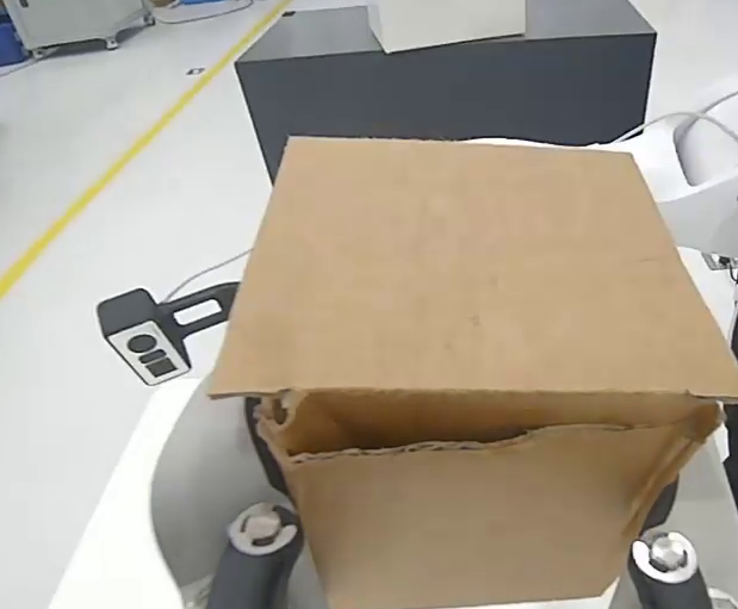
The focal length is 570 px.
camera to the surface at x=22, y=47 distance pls approx. 6.00 m
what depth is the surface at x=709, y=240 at approx. 0.41 m
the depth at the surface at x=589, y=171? approx. 0.14 m
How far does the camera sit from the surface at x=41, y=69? approx. 5.49 m
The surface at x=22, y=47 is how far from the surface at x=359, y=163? approx. 7.01 m
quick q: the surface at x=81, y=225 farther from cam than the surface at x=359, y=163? yes
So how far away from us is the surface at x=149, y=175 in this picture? approx. 3.23 m
